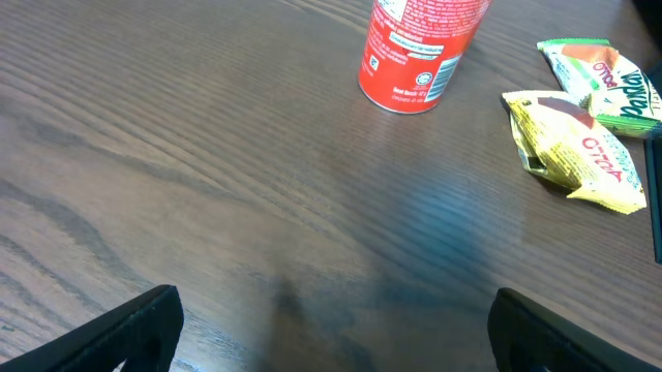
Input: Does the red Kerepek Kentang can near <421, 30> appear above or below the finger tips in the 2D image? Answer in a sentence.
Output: In the 2D image, the red Kerepek Kentang can near <421, 30> is above the finger tips.
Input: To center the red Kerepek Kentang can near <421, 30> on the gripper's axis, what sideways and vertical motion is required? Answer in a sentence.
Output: It's 50 millimetres right and 68 millimetres up in the gripper's frame.
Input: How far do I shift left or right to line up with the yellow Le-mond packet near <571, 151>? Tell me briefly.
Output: Close to 150 millimetres right.
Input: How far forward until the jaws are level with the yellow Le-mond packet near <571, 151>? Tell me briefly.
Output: About 126 millimetres.
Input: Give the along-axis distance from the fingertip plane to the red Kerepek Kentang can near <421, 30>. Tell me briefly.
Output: Looks like 137 millimetres.
